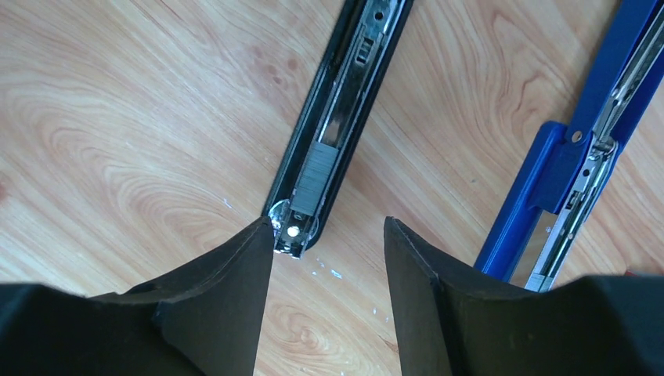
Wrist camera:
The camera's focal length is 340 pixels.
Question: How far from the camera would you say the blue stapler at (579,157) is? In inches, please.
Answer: 6.6

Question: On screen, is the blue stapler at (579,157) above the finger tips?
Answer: yes

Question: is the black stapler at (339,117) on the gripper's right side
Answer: yes

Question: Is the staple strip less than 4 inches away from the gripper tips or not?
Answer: yes

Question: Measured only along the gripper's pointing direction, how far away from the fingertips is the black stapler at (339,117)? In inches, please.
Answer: 2.4

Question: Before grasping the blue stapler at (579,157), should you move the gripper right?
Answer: yes

